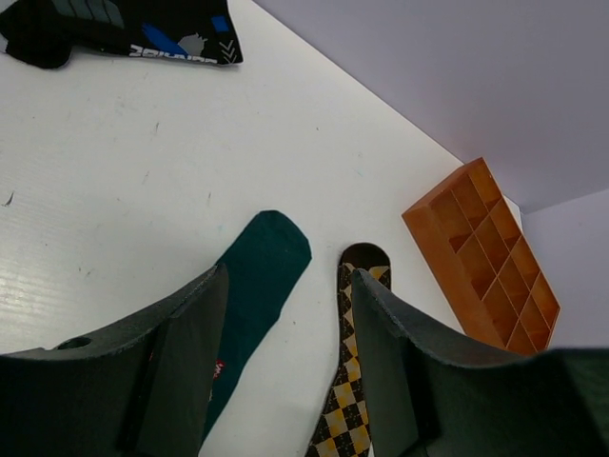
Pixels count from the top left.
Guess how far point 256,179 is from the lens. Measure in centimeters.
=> about 43.3 centimeters
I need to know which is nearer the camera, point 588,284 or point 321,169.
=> point 321,169
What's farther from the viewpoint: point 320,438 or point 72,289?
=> point 320,438
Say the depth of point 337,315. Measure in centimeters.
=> about 44.8 centimeters
